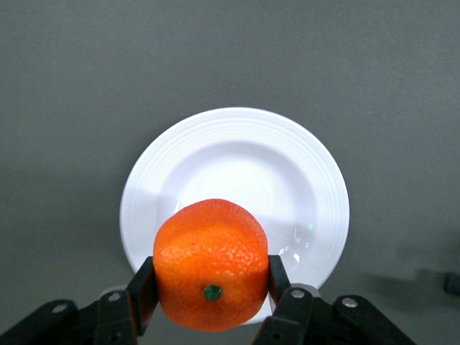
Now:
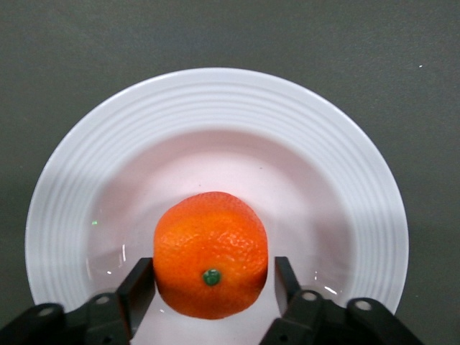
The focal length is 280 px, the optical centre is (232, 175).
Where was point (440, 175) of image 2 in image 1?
[376, 181]
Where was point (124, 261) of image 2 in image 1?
hidden
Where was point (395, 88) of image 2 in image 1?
[353, 125]
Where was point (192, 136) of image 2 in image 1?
[228, 145]
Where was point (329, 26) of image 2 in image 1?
[316, 83]
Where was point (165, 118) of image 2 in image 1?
[214, 134]
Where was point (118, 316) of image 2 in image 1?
on the gripper
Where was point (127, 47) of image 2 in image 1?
[188, 83]
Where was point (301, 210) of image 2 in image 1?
[288, 196]
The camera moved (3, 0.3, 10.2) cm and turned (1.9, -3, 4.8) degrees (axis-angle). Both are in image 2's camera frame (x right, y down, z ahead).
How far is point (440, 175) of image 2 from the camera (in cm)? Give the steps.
In image 1: (376, 181)
Lens distortion: small
Corrected for the turn = (376, 181) rotated by (-1.9, 3, -4.8) degrees = (396, 178)
Shift in x = 396 - 440 = -44 px
Pixels from centre = 396 - 232 = 164 px
Depth = (focal length * move right - pixels from centre * move ahead) / shift = (280 * 3 - 164 * 10.2) / (-44) = (840 - 1672.8) / (-44) = -832.8 / (-44) = 18.9 cm
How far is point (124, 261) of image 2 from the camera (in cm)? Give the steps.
In image 1: hidden, so can't triangulate
Estimated depth ≈ 17.5 cm
